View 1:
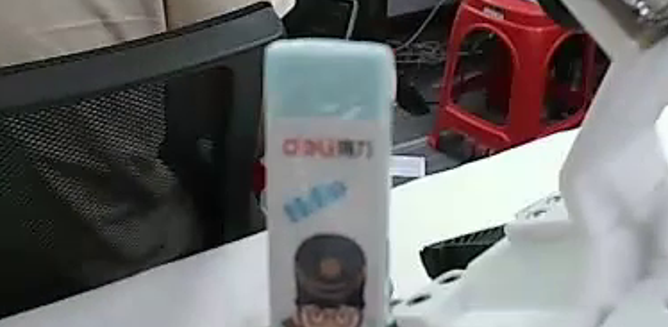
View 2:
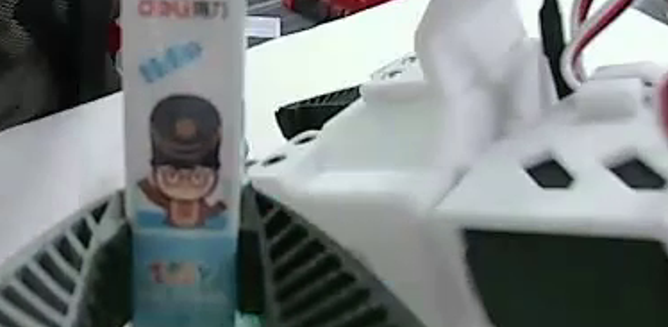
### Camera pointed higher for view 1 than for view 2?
yes

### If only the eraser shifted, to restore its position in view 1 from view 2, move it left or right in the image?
right

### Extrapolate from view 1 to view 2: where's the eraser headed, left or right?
left

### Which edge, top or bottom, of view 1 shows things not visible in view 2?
top

